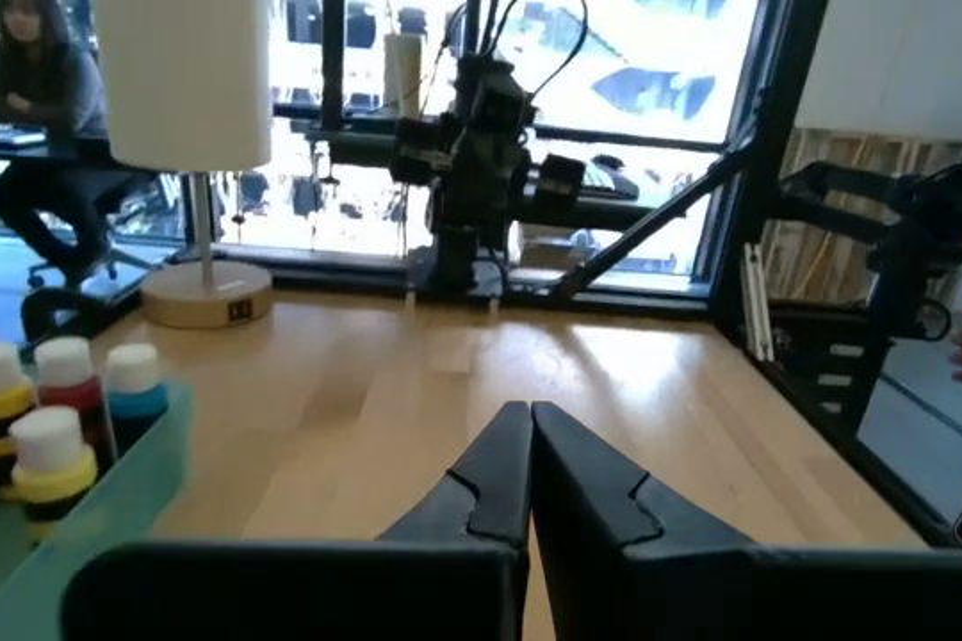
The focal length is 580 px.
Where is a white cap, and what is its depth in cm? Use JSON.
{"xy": [45, 433], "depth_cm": 27.5}
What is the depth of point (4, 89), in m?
2.280
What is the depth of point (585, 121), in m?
3.240
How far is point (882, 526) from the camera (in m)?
0.422
